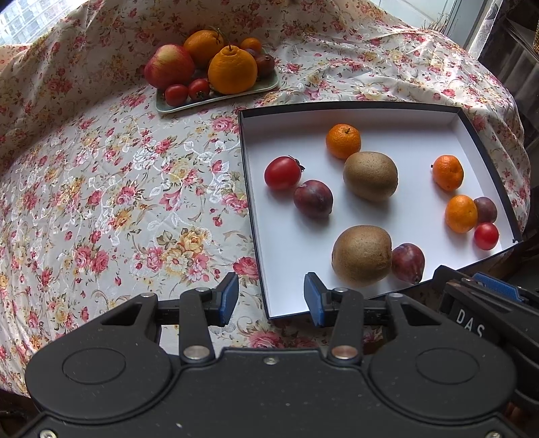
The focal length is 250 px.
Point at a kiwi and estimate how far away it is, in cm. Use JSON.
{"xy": [362, 251], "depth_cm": 19.2}
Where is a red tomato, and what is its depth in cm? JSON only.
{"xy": [283, 172], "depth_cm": 23.8}
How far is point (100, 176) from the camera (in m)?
0.276
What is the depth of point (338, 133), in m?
0.252
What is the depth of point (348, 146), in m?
0.252
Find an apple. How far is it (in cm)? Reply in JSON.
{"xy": [171, 66], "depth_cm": 27.8}
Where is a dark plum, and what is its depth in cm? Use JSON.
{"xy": [313, 198], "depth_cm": 22.4}
